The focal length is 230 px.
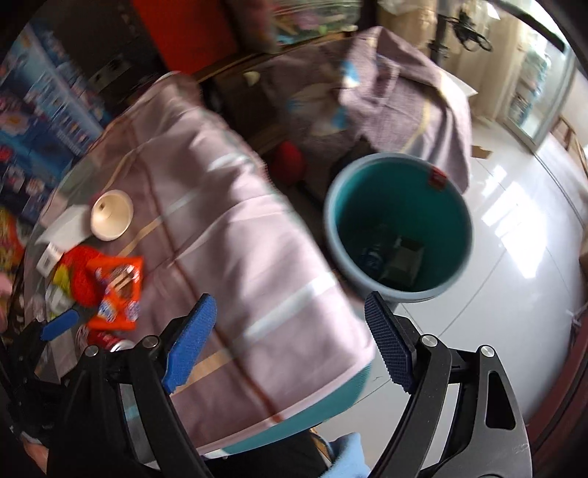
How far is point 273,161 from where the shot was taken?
78.1 centimetres

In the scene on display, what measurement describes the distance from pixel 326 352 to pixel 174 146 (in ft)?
1.134

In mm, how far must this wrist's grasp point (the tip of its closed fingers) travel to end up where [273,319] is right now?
78

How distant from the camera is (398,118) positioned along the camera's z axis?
32.2cm

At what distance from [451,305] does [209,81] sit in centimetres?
98.1

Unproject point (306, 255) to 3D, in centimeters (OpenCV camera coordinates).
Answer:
(1.6, 1.9, 22.9)

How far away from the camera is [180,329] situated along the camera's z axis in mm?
79

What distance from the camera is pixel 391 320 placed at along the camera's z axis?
0.084 m

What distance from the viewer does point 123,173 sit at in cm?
34.4

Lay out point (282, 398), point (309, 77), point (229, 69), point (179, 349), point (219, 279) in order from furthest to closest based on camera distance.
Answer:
point (229, 69) > point (309, 77) > point (219, 279) > point (282, 398) > point (179, 349)

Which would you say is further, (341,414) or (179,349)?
(341,414)

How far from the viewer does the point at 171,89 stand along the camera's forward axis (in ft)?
1.237

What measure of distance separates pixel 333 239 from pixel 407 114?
0.894 feet

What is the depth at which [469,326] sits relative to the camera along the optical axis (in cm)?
53.2

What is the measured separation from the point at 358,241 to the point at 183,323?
424 millimetres

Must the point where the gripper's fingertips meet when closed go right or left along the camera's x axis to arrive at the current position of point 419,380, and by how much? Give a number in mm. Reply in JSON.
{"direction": "right", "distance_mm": 41}

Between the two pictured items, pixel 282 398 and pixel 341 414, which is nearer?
pixel 282 398

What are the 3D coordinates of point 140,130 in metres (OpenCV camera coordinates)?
(-0.324, -0.231, 0.369)

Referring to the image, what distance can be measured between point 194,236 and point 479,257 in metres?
0.888

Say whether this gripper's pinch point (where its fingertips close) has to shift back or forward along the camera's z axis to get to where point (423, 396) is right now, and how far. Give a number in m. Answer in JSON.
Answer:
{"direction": "back", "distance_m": 0.085}

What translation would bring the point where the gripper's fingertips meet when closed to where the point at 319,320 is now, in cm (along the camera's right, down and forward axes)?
(2.5, 3.7, 6.1)

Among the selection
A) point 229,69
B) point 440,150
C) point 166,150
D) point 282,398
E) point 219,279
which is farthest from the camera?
point 229,69

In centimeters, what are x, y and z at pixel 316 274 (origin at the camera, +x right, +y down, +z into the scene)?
(2.6, 3.6, 21.8)

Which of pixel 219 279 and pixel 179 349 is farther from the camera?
pixel 219 279

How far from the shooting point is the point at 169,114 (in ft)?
1.090

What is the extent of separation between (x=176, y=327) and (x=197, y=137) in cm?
29.0

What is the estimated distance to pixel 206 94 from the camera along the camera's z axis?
517 millimetres
